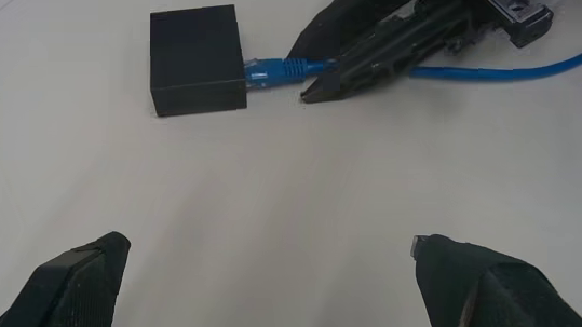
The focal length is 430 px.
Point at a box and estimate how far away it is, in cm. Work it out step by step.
Position in the image: (198, 59)
Endpoints: (150, 66), (242, 56)
Apparent size = √((242 - 150)² + (66 - 56)²) = 93 px
Actual size ≈ 4.4 cm
Depth = focal length × actual size / apparent size = 430 × 4.4 / 93 = 20.3 cm
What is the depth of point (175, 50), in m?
0.207
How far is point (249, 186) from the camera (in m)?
0.186
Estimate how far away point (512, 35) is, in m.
0.160
